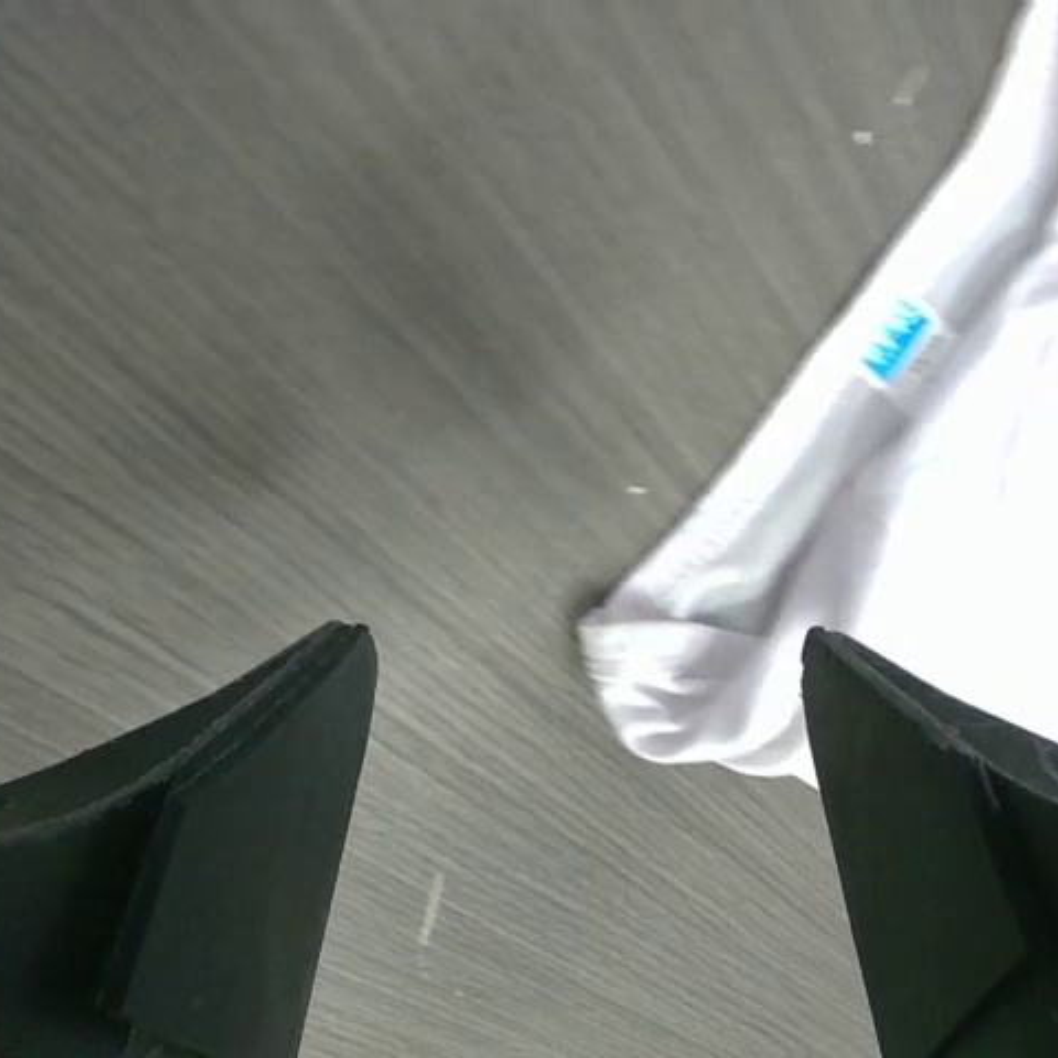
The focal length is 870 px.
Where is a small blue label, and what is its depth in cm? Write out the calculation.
Position in the image: (909, 325)
Edge pixels: (874, 377), (921, 307)
Apparent size = √((921 - 874)² + (377 - 307)²) = 84 px
Physical size ≈ 2.3 cm
Depth = focal length · physical size / apparent size = 870 · 2.3 / 84 = 23.8 cm
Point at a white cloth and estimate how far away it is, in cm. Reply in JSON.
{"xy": [1056, 519], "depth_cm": 28.7}
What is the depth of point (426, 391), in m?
0.183
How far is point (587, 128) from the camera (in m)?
0.179
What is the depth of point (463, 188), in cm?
17.2
